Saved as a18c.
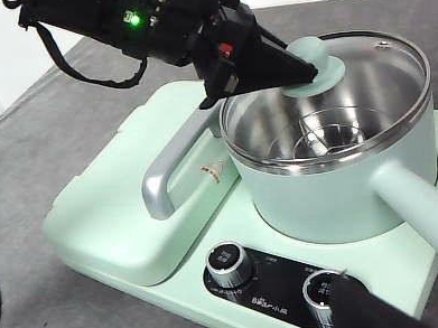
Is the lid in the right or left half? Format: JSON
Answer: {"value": "right"}
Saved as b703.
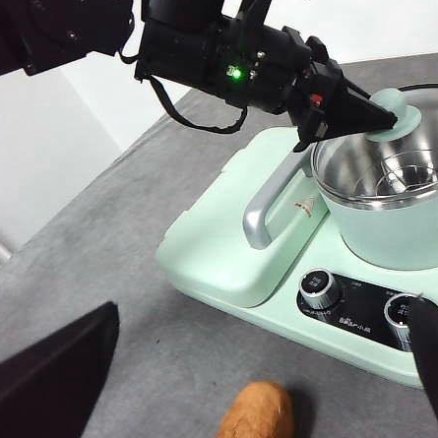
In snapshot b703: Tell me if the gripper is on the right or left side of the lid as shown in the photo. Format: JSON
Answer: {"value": "left"}
